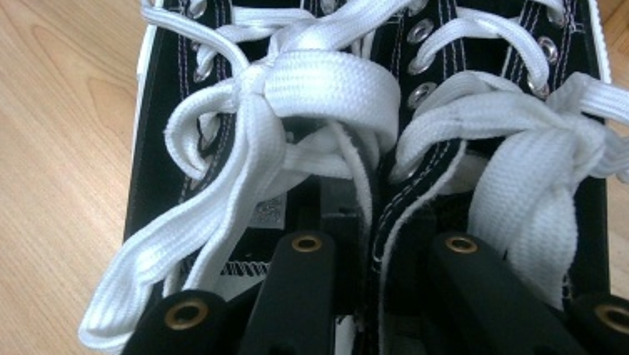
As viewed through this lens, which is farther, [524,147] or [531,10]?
[531,10]

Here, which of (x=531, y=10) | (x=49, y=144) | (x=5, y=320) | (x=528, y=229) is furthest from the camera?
(x=49, y=144)

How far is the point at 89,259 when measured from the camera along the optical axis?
186 mm

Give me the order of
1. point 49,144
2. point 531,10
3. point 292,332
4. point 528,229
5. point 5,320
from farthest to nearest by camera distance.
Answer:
point 49,144, point 5,320, point 531,10, point 528,229, point 292,332

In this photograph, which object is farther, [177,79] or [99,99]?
[99,99]

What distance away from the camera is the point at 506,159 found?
8.0 centimetres

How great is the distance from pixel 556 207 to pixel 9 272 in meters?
0.24

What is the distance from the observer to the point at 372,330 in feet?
0.27

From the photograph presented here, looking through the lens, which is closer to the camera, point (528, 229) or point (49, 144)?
point (528, 229)

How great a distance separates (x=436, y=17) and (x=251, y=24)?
0.06 meters

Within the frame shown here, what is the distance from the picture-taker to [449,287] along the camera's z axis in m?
0.06

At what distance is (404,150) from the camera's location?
0.293 ft

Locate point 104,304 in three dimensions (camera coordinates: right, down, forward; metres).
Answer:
(-0.050, 0.030, 0.088)

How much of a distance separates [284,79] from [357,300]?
5.4 centimetres

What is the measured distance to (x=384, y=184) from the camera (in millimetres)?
92

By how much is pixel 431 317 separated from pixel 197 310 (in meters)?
0.04

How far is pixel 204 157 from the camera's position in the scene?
11.7 centimetres

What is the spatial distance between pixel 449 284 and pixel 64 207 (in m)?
0.20

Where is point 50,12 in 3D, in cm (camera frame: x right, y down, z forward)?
(-16.8, -10.5, 23.3)

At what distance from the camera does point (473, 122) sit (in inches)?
3.32

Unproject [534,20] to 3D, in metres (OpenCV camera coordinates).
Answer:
(0.071, -0.051, 0.113)

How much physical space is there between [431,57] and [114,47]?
7.69 inches

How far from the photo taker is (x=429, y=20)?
116 millimetres
